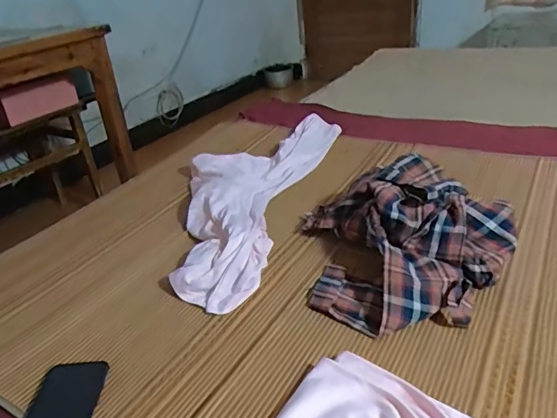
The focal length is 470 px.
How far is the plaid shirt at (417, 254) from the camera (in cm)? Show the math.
Edge pixels: (301, 228), (516, 228)
Physical size ≈ 34.2 cm
Size in the image = 516 - 301 = 215 px
Depth = focal length · physical size / size in the image = 470 · 34.2 / 215 = 74.8 cm
